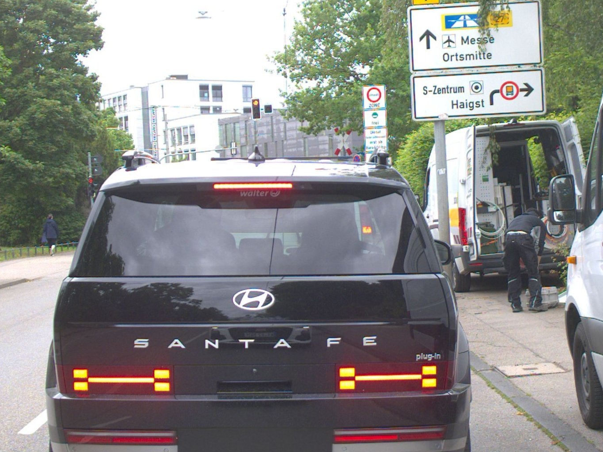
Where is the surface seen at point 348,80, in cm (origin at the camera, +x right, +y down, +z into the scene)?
(192, -591, 6239)

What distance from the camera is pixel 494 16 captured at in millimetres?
22806

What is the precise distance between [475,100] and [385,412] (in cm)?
1716

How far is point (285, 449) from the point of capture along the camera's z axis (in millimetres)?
6118

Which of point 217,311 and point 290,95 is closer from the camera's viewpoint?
point 217,311

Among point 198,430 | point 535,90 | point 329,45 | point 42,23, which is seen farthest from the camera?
point 329,45

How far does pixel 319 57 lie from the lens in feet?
205

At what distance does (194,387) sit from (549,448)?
4.05 m

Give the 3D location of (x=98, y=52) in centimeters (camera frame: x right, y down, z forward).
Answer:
(-791, -672, 5931)

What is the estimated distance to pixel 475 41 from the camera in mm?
22862

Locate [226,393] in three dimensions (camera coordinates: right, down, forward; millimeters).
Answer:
(-294, 656, 6000)

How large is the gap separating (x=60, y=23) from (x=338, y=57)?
1210 centimetres

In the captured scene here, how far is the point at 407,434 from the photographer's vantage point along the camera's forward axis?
19.8 ft

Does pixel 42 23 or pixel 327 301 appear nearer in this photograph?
pixel 327 301

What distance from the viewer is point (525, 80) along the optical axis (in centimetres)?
2277

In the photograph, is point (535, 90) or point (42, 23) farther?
point (42, 23)

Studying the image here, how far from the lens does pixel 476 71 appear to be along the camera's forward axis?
22.9m

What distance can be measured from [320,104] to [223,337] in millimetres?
58628

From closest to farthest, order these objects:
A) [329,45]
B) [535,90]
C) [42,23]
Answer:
[535,90] < [42,23] < [329,45]

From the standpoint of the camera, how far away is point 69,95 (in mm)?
58479

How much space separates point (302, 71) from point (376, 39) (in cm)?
351

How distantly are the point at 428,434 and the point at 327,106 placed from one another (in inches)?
2323

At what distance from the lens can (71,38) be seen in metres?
61.8
